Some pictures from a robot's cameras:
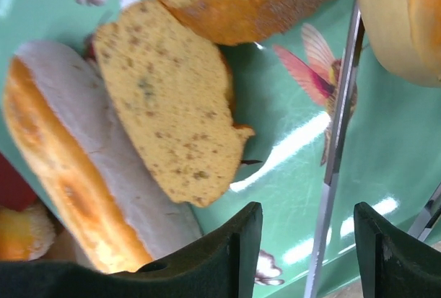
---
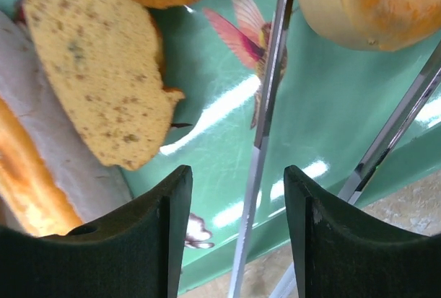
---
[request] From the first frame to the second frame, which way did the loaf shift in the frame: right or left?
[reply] left
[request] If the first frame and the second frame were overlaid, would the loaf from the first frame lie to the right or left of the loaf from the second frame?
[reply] right
